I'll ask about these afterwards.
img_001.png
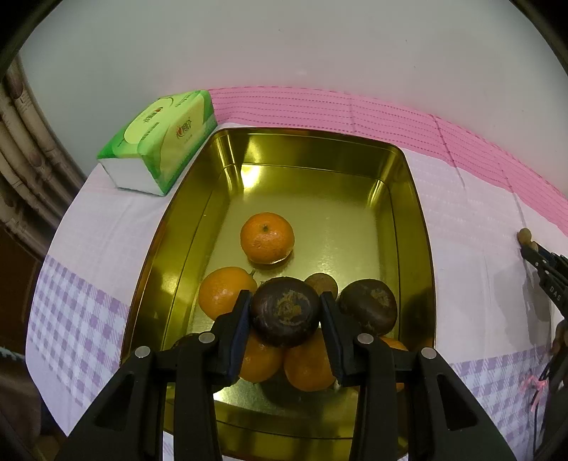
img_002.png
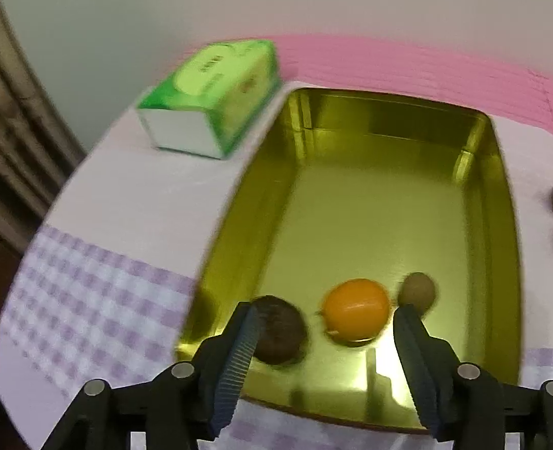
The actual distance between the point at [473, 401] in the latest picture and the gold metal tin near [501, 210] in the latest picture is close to 163 mm.
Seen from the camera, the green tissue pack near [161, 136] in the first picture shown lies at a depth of 173 mm.
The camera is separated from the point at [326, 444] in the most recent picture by 149 mm.
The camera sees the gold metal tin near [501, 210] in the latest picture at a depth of 169 mm.
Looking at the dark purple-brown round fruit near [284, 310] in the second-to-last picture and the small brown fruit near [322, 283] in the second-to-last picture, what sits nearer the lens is the dark purple-brown round fruit.
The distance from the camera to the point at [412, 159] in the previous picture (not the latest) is 226 mm.
